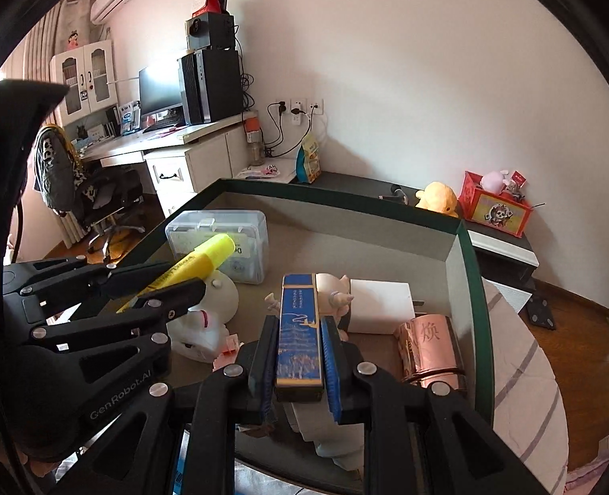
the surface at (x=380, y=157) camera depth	111.2 cm
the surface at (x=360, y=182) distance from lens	114.1 cm
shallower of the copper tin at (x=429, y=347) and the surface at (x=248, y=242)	the copper tin at (x=429, y=347)
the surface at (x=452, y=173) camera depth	100.4 cm
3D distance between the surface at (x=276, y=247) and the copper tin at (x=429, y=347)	18.0 cm
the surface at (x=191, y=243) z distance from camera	19.7 cm
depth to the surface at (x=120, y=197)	129.7 cm
